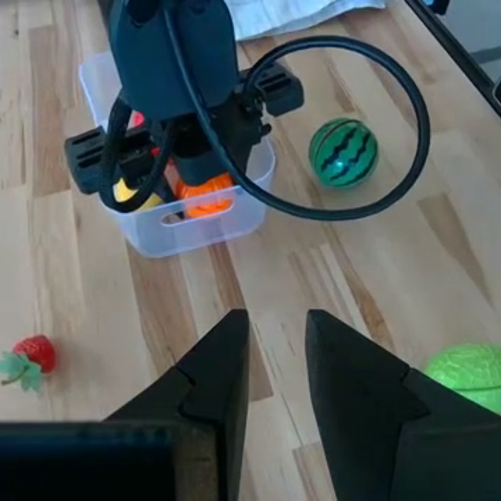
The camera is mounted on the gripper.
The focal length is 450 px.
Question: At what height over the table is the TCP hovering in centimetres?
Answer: 24.4cm.

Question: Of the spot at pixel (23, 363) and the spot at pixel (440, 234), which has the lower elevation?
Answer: The spot at pixel (440, 234).

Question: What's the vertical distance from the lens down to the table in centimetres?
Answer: 34.9cm.

